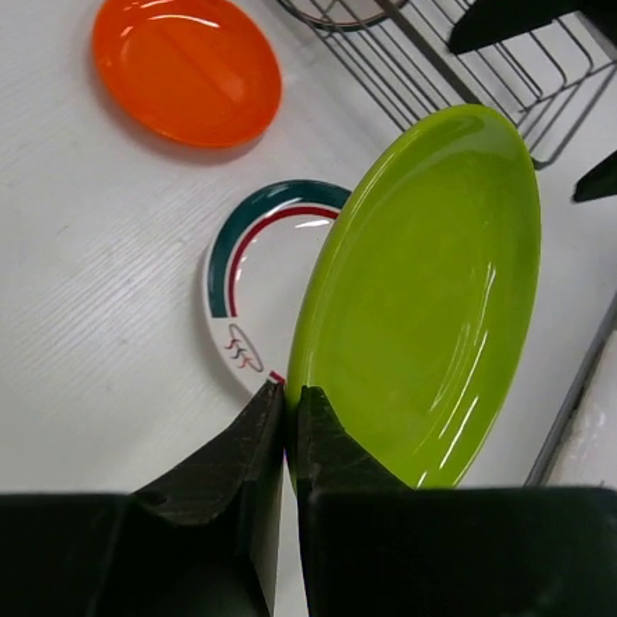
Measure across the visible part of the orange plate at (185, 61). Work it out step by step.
Physical size ≈ 14.7 cm
Opposite edges: (99, 71), (278, 71)
Apparent size = 278 − 99 = 179 px
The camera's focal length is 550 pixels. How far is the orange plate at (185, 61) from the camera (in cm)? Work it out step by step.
Depth = focal length × physical size / apparent size = 550 × 14.7 / 179 = 45.2 cm
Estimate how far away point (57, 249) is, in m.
0.367
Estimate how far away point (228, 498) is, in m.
0.073
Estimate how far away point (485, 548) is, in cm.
3.1
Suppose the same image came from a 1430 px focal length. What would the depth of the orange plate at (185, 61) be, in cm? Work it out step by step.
Depth = focal length × physical size / apparent size = 1430 × 14.7 / 179 = 117.4 cm
